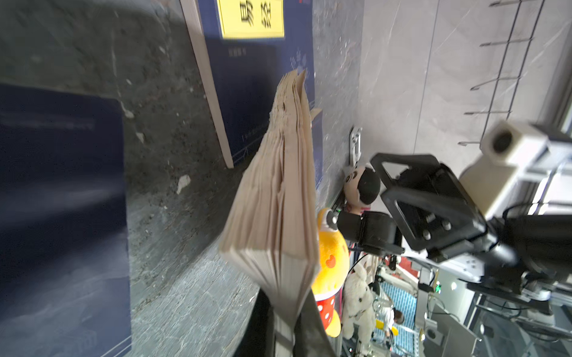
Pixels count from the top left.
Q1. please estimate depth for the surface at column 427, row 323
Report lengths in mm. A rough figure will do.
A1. Maybe 745 mm.

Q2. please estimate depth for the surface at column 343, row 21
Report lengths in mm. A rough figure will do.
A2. Maybe 399 mm.

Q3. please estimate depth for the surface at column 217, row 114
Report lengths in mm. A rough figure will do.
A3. Maybe 151 mm.

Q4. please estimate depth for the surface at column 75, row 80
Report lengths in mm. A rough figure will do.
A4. Maybe 86 mm.

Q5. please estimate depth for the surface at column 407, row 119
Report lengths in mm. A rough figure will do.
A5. Maybe 637 mm.

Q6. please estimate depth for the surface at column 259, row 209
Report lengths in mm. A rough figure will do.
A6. Maybe 84 mm.

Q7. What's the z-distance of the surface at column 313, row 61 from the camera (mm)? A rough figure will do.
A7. It's about 273 mm away.

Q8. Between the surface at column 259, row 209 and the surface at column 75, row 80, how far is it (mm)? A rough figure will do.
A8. Roughly 96 mm in a straight line.

